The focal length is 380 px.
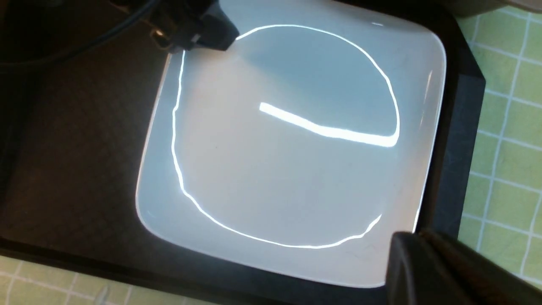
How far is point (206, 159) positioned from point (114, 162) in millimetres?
79

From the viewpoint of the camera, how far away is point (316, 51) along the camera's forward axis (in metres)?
0.347

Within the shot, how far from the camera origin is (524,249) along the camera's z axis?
0.349 metres

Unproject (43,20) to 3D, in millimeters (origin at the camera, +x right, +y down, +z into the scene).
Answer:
(-210, -124, 344)

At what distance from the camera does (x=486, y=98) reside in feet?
1.181

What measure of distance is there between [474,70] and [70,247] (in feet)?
1.251

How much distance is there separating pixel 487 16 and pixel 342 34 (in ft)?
0.474

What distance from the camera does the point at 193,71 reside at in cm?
34.3

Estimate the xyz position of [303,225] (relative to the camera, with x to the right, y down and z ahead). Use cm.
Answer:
(2.2, 5.8, 33.9)

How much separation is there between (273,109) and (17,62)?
226 millimetres

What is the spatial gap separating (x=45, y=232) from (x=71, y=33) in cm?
17.7

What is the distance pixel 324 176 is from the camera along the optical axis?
13.47 inches

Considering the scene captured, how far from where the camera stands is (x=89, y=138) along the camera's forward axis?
34.0 centimetres

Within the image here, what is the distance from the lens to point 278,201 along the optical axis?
340mm

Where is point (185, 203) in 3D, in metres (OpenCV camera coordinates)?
(-0.081, 0.039, 0.335)

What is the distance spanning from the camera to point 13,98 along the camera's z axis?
1.107 feet

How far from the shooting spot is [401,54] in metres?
0.344

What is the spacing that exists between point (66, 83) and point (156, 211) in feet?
0.462
